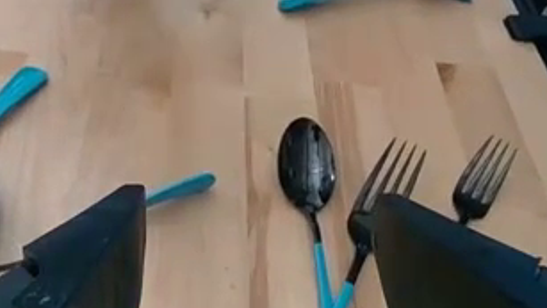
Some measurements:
What's the depth to the surface at column 154, row 226?

0.298 m.

The surface at column 542, row 180 to the surface at column 154, row 226, how far?

0.243 m.

Could you check if the surface at column 542, row 180 is closer to the camera than 0.7 m?

Yep.

